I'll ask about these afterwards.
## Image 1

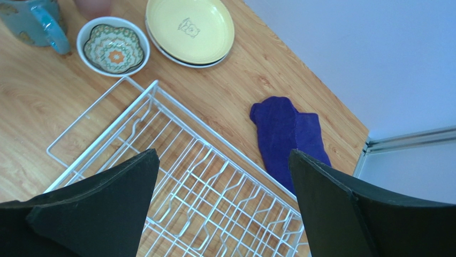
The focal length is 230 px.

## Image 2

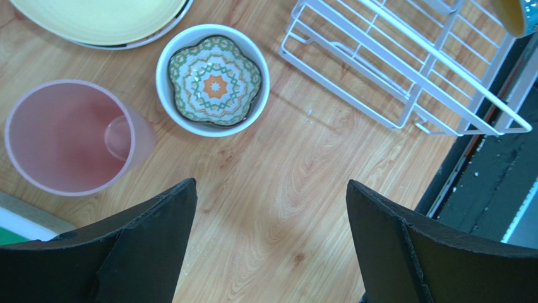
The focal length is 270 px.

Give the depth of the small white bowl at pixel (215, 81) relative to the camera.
324 mm.
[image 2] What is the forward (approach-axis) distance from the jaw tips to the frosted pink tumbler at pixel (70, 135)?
95 mm.
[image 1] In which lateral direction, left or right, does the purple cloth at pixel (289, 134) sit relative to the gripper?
Right.
